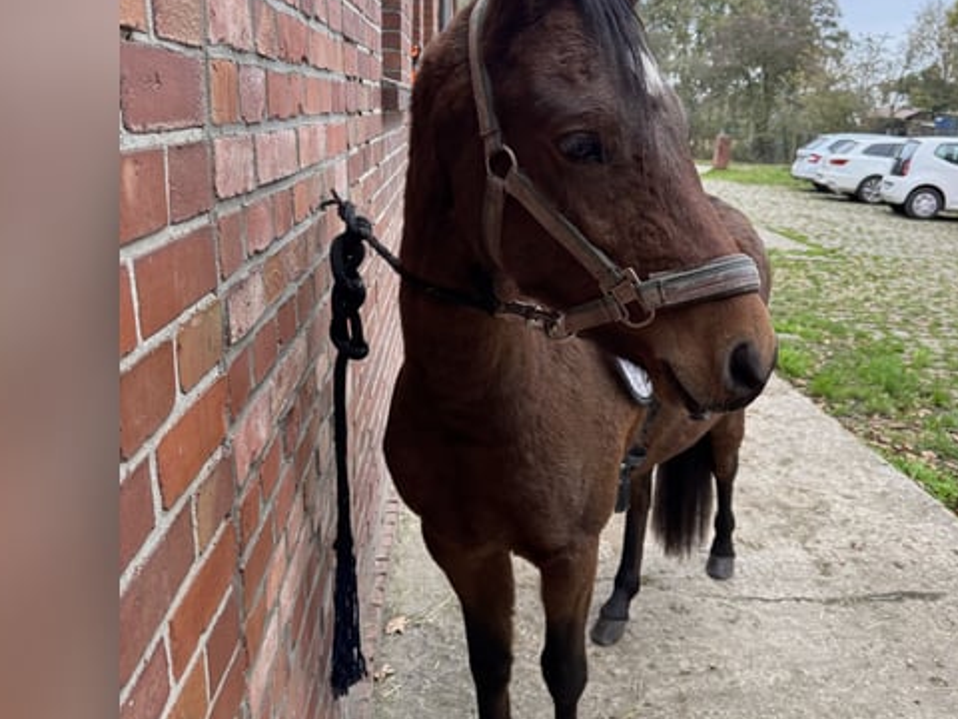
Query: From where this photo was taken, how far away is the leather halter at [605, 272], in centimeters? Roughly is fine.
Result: 148 cm.
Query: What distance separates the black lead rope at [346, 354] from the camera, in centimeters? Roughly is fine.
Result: 176 cm.
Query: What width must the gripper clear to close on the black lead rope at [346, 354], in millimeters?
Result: 23 mm.
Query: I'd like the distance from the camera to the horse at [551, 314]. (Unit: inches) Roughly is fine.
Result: 63 in.
